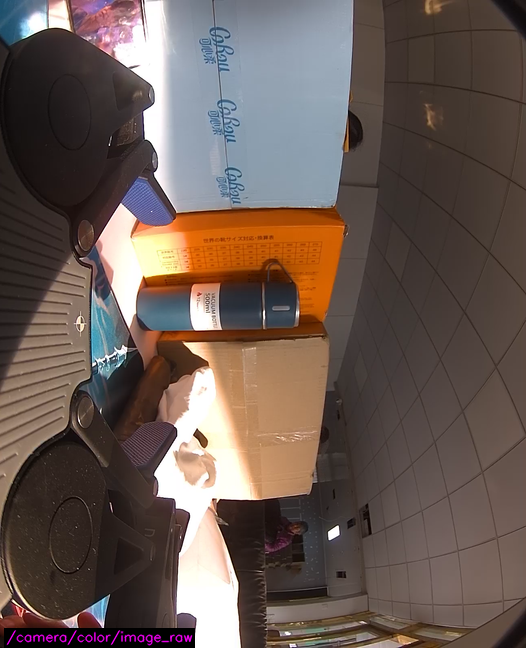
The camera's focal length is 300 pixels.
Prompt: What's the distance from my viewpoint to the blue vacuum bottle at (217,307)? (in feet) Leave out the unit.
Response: 1.3

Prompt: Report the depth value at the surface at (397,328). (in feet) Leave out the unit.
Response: 11.6

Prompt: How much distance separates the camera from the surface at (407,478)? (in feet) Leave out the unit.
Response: 9.7

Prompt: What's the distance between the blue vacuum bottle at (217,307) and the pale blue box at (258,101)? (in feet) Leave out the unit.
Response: 0.9

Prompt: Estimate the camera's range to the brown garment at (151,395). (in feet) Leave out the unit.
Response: 1.2

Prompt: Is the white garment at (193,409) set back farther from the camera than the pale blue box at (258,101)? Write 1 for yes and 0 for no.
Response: 1

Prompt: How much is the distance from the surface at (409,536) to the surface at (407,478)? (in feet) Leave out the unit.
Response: 2.6

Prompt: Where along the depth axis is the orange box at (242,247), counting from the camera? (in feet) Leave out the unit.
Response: 1.3

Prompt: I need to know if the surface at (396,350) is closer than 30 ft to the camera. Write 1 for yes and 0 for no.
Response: 1

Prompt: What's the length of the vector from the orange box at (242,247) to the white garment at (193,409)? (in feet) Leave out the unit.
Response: 0.8

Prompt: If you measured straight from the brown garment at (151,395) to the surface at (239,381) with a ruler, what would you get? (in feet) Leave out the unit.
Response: 0.6

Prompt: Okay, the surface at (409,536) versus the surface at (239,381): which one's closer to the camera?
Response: surface at (239,381)

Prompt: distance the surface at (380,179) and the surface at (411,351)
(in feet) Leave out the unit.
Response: 7.8

